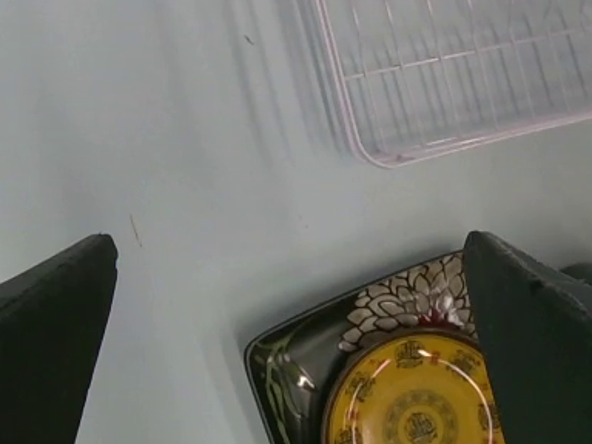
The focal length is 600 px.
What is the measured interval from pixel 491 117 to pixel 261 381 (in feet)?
0.88

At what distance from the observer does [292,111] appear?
46.1 centimetres

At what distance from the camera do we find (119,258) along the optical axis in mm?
447

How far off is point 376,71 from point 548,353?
1.284 ft

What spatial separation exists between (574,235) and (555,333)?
16.46 inches

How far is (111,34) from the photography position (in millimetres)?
451

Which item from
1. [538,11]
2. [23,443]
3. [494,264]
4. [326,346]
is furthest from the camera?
[538,11]

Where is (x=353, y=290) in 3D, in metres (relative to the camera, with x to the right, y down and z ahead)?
(0.042, 0.049, 0.441)

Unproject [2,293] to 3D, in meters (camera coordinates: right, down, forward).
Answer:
(-0.050, 0.012, 0.104)

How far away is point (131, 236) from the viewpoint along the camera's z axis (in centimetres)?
44.9

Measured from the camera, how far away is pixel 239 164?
1.499 ft

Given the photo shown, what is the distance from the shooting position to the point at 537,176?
0.47 meters

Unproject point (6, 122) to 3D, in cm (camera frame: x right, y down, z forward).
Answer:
(-21.6, -7.4, 44.3)

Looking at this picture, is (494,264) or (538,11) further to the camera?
(538,11)

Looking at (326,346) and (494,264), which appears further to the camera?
(326,346)

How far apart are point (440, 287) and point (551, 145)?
15.0 cm

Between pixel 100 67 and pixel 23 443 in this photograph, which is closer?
pixel 23 443

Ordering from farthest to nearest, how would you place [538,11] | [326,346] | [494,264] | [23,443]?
[538,11], [326,346], [494,264], [23,443]

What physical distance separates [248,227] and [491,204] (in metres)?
0.19

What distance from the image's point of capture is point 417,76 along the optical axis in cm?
47.0

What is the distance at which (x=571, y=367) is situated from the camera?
9.2 cm

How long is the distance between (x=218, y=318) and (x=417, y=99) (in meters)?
0.23

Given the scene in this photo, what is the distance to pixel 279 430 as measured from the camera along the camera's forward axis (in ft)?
1.42
